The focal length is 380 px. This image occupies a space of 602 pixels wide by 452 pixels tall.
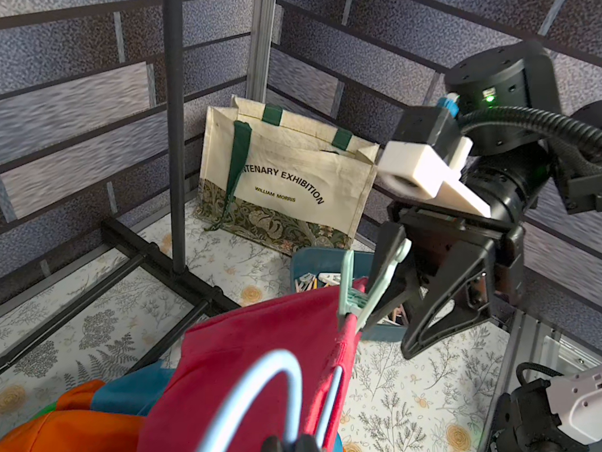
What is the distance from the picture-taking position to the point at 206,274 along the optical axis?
72.7 centimetres

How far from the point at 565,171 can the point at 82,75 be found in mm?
633

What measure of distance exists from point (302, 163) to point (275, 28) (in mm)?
352

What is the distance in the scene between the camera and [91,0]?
0.546 metres

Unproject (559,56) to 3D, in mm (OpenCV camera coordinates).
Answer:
(388, -239, 601)

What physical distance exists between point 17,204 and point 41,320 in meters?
0.176

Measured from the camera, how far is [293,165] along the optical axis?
2.262ft

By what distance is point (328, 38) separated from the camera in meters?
0.796

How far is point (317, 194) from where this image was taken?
0.723 meters

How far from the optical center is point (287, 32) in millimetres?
842

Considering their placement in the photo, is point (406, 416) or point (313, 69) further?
point (313, 69)

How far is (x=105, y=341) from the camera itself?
593mm

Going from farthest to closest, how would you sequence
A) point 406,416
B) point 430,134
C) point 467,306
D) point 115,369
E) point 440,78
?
point 440,78
point 406,416
point 115,369
point 467,306
point 430,134

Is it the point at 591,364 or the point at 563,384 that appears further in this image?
the point at 591,364

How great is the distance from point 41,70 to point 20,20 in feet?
0.207

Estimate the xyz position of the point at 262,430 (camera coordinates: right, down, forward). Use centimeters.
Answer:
(-2.2, 10.7, 21.2)

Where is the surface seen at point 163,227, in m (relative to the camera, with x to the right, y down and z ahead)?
(-0.291, 0.004, 0.794)

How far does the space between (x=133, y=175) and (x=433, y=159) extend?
675mm

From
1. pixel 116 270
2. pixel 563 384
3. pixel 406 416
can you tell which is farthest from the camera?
pixel 116 270

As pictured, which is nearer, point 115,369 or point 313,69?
point 115,369

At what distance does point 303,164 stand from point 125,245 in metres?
0.367

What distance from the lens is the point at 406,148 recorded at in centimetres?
23.3

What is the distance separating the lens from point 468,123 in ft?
0.801
